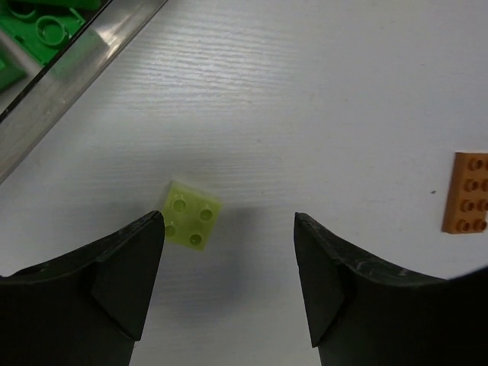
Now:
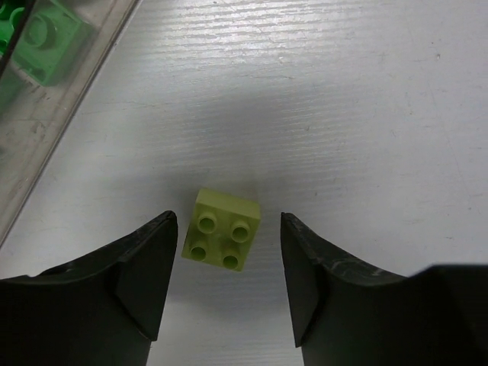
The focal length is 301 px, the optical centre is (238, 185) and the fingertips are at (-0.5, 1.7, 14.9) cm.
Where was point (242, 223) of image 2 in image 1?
[208, 207]
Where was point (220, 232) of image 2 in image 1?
[190, 213]
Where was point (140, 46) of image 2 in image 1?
[137, 61]
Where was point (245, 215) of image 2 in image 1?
[210, 200]
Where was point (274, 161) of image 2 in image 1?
[233, 163]
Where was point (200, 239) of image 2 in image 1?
[172, 218]
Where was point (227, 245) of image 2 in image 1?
[194, 224]
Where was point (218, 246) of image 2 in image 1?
[186, 225]
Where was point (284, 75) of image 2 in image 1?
[245, 99]
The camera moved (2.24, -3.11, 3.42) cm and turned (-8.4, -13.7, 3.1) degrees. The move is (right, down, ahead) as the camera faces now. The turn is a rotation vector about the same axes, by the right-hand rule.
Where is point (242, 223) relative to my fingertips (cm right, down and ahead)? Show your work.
Match in image 1: (208, 207)
Lens distortion: small
Corrected for the turn = (208, 207) rotated by (8.4, 13.7, -3.1) degrees = (280, 162)
Parallax in y = 162 − 223 = -61 px
Pixels from centre = 162 − 185 = -23 px
Depth = (focal length × move down − pixels from centre × move ahead) ÷ parallax = (301 × (-3.11) − (-23) × 3.42) ÷ (-61) = (-936.11 − (-78.66)) ÷ (-61) = -857.45 ÷ (-61) = 14.1 cm
Right of the camera = (x − centre x) × depth ÷ focal length = (242 − 238) × 14.1 ÷ 301 = 0.2 cm
Down from the camera = (y − centre y) × depth ÷ focal length = (223 − 185) × 14.1 ÷ 301 = 1.8 cm
Offset = (right, down, depth) − fingertips = (0.2, 1.8, 14.1) − (-0.5, 1.7, 14.9) = (0.7, 0.1, -0.8) cm
Would the fingertips close on that exact spot? yes
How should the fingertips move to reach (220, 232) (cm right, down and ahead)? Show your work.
Match in image 1: (190, 213)
Lens distortion: small
Corrected for the turn = (190, 213) rotated by (8.4, 13.7, -3.1) degrees = (263, 169)
Parallax in y = 169 − 232 = -63 px
Pixels from centre = 169 − 185 = -16 px
Depth = (focal length × move down − pixels from centre × move ahead) ÷ parallax = (301 × (-3.11) − (-16) × 3.42) ÷ (-63) = (-936.11 − (-54.72)) ÷ (-63) = -881.39 ÷ (-63) = 14.0 cm
Right of the camera = (x − centre x) × depth ÷ focal length = (220 − 238) × 14.0 ÷ 301 = -0.8 cm
Down from the camera = (y − centre y) × depth ÷ focal length = (232 − 185) × 14.0 ÷ 301 = 2.2 cm
Offset = (right, down, depth) − fingertips = (-0.8, 2.2, 14.0) − (-0.5, 1.7, 14.9) = (-0.3, 0.5, -0.9) cm
Would the fingertips close on that exact spot? yes
